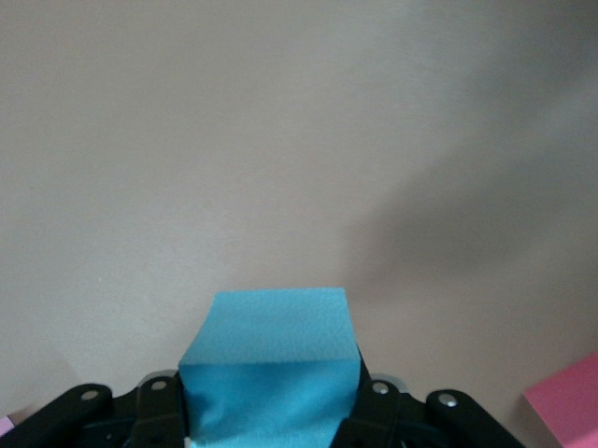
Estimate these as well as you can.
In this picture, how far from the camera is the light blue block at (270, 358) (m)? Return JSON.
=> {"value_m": 0.112}
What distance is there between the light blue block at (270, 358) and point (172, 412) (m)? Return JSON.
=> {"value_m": 0.031}
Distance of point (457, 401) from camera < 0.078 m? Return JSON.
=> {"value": false}
